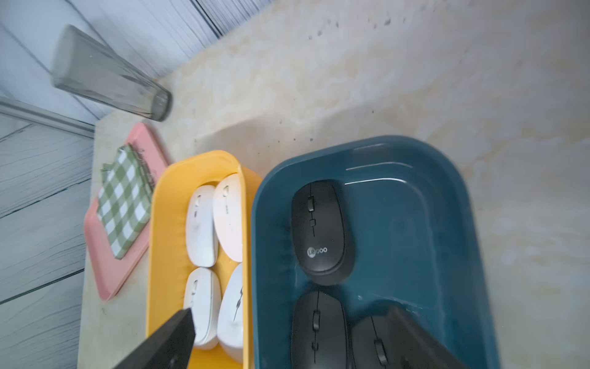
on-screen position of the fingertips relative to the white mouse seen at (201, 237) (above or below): Below.
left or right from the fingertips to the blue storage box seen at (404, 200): Right.
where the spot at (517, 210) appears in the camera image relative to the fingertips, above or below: Above.
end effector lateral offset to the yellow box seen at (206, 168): 10.7 cm to the left.
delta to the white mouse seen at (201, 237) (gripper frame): 11.8 cm to the left, 7.9 cm down, 15.3 cm forward.
